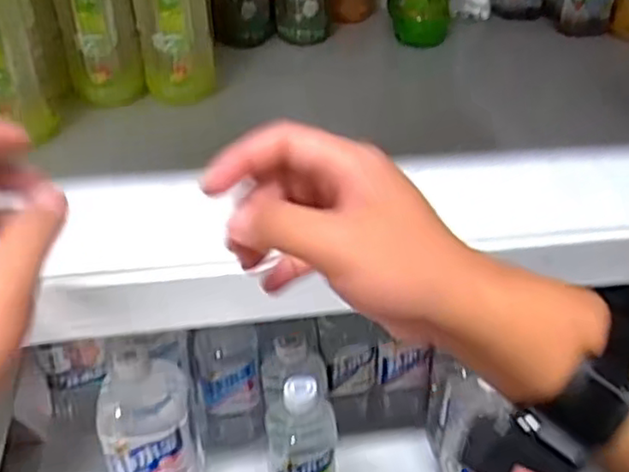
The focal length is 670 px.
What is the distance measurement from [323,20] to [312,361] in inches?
15.09

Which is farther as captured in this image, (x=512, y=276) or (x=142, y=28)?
(x=142, y=28)

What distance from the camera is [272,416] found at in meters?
0.640

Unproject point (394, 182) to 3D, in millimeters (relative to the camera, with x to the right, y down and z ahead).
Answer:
(38, -25, 317)

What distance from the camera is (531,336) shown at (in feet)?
0.986

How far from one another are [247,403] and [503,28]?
1.868 ft

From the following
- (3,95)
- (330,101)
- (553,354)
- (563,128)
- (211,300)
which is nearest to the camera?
(553,354)

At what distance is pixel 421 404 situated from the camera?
788 millimetres

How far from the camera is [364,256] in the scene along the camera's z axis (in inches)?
11.93

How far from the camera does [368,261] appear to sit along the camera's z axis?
30.3cm

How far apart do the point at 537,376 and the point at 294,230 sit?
0.131 m

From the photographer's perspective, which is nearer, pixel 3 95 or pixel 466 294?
pixel 466 294

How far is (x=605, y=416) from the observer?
0.297 meters

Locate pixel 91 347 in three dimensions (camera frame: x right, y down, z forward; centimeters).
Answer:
(-23.6, 12.0, 75.1)

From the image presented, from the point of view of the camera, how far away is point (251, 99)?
0.766 m

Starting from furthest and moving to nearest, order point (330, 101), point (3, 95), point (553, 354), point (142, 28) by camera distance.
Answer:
1. point (330, 101)
2. point (142, 28)
3. point (3, 95)
4. point (553, 354)

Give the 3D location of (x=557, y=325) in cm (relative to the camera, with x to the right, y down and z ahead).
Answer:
(11.4, 4.2, 30.4)

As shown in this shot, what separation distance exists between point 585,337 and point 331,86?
54.4 centimetres

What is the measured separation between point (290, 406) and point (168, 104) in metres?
0.309

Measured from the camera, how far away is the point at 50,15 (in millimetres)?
633

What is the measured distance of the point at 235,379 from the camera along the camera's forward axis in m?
0.728

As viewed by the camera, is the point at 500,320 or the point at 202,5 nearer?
the point at 500,320

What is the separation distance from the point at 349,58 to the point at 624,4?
347 millimetres
